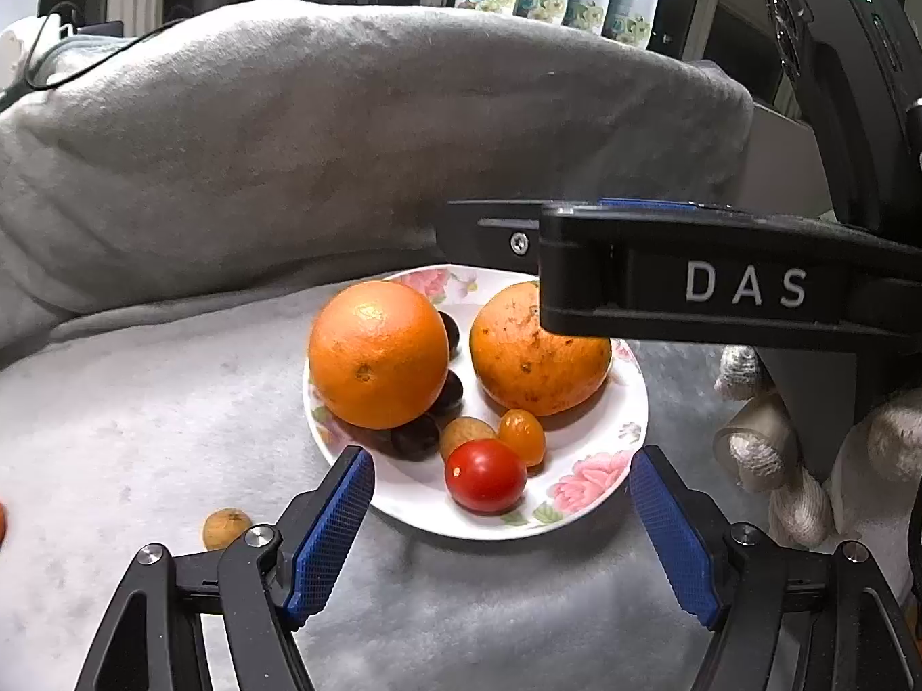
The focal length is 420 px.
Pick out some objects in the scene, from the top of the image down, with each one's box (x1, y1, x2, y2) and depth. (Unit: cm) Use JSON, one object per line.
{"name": "white floral plate", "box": [303, 265, 648, 540], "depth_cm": 20.2}
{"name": "orange fruit", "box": [308, 280, 449, 429], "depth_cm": 15.0}
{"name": "orange fruit", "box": [470, 281, 611, 416], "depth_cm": 19.6}
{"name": "dark purple grape", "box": [429, 371, 464, 416], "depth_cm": 21.4}
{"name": "orange cherry tomato", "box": [497, 409, 546, 468], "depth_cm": 19.3}
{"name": "dark purple grape", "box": [390, 414, 439, 459], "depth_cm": 19.1}
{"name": "red cherry tomato", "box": [445, 439, 526, 514], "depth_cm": 15.4}

